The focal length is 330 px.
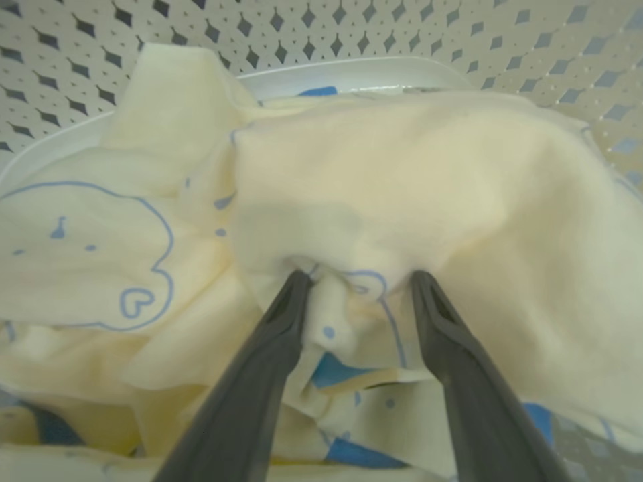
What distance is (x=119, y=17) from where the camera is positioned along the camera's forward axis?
10.0 centimetres

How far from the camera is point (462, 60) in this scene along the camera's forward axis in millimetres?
121

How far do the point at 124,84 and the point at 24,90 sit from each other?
1.14 inches

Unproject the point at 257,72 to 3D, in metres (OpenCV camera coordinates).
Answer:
(-0.025, -0.067, 0.132)

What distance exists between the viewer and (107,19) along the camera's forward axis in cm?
9.9

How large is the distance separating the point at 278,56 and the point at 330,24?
24 millimetres

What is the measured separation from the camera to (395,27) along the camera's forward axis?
0.366 ft

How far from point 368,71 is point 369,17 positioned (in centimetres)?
2.5

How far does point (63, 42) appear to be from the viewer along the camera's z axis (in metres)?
0.10

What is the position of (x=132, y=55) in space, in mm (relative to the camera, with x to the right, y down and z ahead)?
(-63, -62, 115)

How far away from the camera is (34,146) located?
0.13 metres

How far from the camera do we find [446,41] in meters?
0.12

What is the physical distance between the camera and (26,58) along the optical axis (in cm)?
10.4

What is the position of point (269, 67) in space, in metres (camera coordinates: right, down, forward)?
(-0.020, -0.067, 0.128)

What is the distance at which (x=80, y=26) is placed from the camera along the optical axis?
0.10 m
